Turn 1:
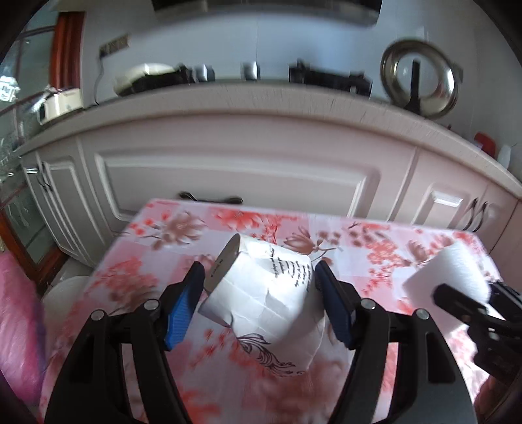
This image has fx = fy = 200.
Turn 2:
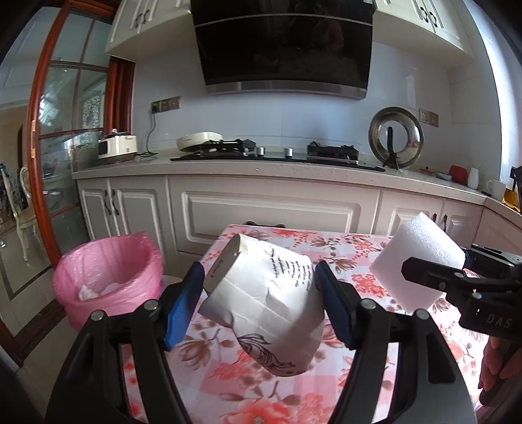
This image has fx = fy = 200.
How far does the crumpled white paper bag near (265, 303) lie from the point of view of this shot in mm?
about 83 millimeters

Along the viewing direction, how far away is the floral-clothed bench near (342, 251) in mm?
about 495 millimeters

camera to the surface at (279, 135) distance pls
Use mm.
about 1090 millimeters

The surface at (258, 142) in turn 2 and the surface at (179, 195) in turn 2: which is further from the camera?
the surface at (258, 142) in turn 2

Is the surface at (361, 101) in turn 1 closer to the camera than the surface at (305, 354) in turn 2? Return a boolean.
false

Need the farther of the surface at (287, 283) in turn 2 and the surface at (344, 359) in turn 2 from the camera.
the surface at (344, 359) in turn 2

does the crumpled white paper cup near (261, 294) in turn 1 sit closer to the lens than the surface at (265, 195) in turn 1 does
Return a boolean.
true

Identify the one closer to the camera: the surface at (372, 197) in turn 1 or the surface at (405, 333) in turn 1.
the surface at (405, 333) in turn 1

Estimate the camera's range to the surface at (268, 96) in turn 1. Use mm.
about 234 millimeters

